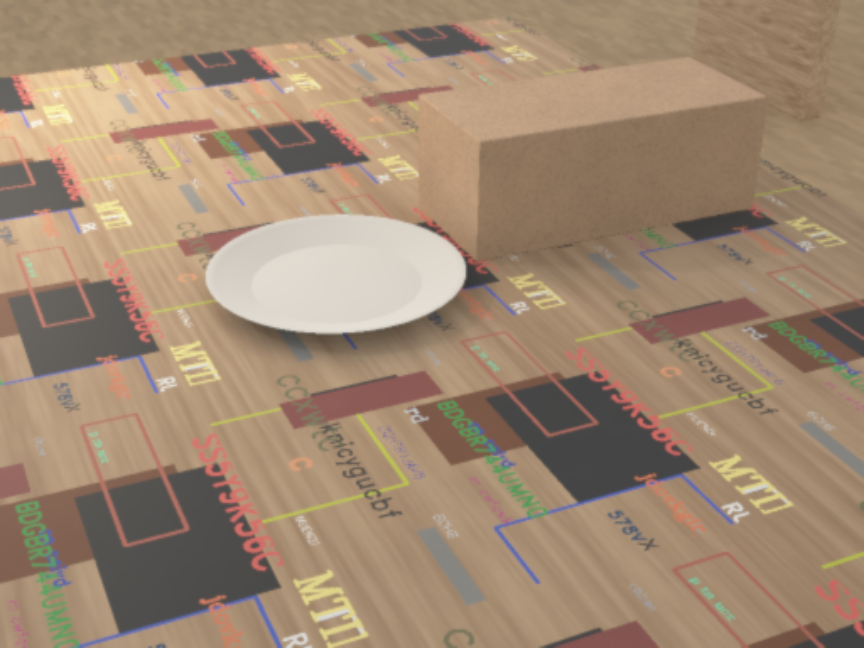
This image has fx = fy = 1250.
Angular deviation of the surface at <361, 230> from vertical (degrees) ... 70
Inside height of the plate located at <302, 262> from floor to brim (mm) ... 10
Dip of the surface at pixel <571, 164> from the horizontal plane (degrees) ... 90
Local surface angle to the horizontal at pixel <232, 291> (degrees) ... 20
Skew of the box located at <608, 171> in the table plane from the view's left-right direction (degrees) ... 24
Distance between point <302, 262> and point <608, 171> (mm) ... 214
